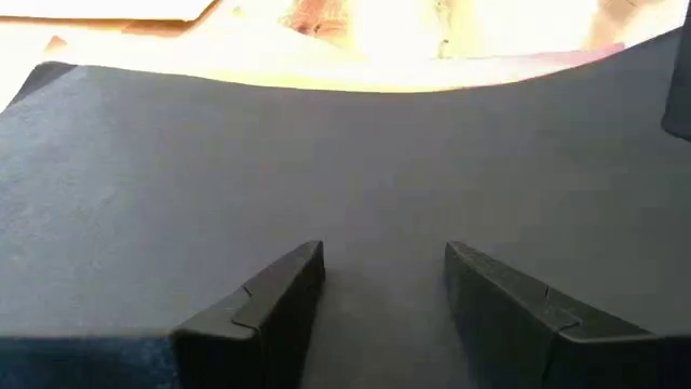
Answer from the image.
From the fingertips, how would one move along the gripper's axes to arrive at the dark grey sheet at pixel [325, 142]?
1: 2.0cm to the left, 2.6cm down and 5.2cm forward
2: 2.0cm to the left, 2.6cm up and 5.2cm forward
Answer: 2: 2.0cm to the left, 2.6cm up and 5.2cm forward
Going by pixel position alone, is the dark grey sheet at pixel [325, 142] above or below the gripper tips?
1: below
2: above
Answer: 2: above
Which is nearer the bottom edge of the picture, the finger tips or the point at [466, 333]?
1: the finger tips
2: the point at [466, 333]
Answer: 2: the point at [466, 333]
